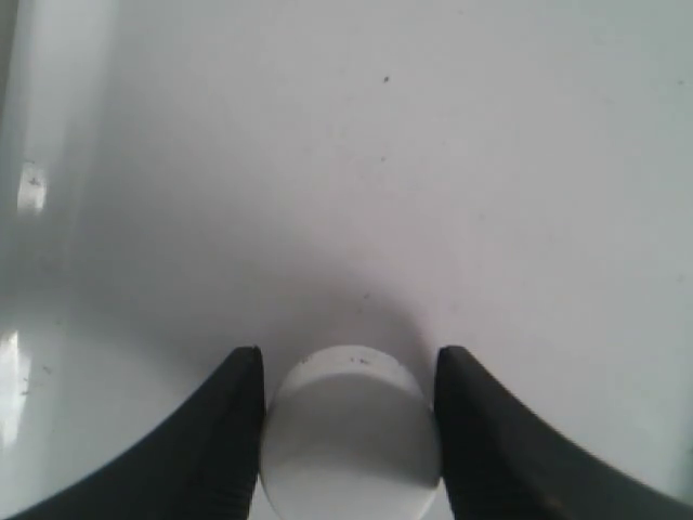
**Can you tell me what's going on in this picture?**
Two black gripper fingers are on either side of a round whitish object, above a pale, shiny surface dotted with specks.

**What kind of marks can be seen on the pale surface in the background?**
Small dark specks

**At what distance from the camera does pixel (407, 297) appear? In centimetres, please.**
around 12.9 cm

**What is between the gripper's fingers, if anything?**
A round, whitish object

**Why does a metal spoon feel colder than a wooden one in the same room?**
Metal conducts heat away from your hand faster than wood does.

